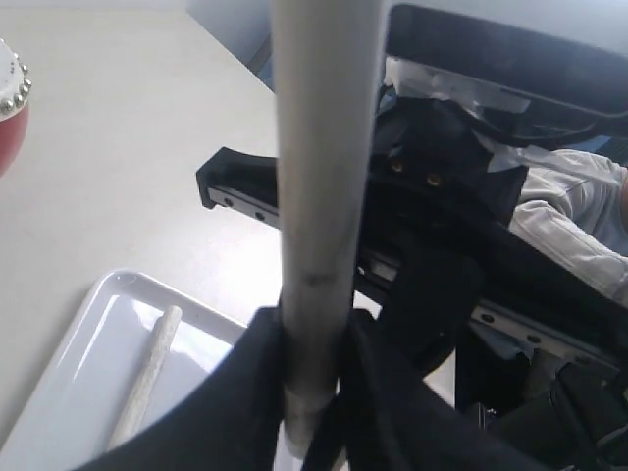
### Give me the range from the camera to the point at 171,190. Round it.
52 cm

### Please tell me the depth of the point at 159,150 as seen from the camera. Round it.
56 cm

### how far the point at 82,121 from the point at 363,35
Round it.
51 cm

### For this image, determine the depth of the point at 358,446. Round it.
8 cm

